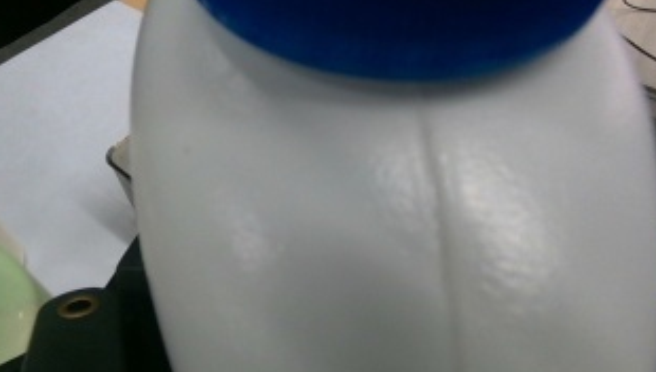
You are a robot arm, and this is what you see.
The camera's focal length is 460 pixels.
Find which of the point at column 1, row 134 and the point at column 108, row 36 lies farther from the camera.
=> The point at column 108, row 36
Does the point at column 51, row 66 fall at a range of less than 90 cm from the camera? Reply YES or NO.
=> YES
Estimate depth: the point at column 17, row 11. Roughly is fine.
=> About 130 cm
Estimate, in the real 3D scene, the distance from the point at column 1, row 134 to the point at column 627, row 20. Roughly is fine.
=> About 198 cm
I need the depth offset of the point at column 26, row 288 relative to the point at column 56, row 322, please. Roughly is fine.
=> About 7 cm
